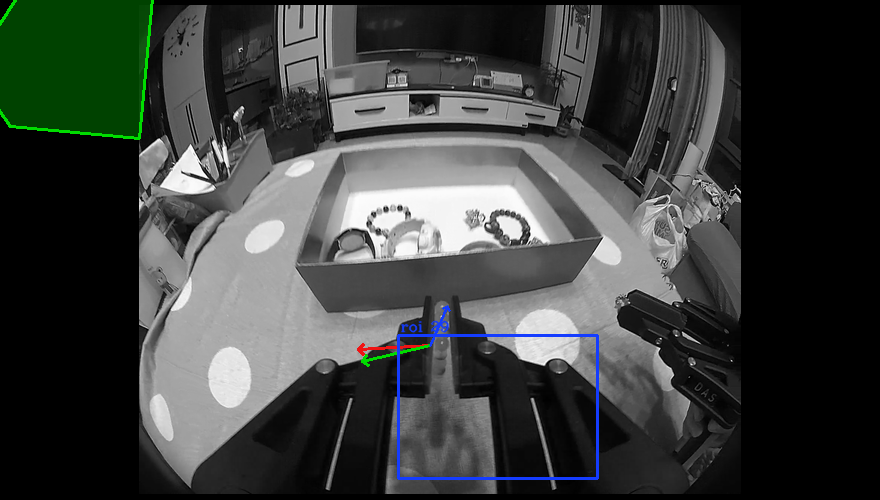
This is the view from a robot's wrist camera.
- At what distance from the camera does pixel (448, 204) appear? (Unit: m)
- It's 0.328 m away.
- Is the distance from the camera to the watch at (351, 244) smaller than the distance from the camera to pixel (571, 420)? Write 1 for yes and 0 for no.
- 0
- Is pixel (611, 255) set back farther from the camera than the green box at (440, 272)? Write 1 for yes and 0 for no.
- 1
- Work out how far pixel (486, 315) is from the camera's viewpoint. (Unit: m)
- Looks like 0.212 m.
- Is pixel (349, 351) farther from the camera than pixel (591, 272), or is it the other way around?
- Pixel (591, 272) is farther.
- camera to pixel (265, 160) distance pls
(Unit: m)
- Roughly 0.379 m.
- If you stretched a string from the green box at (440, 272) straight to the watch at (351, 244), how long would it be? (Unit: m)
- I'd say 0.122 m.
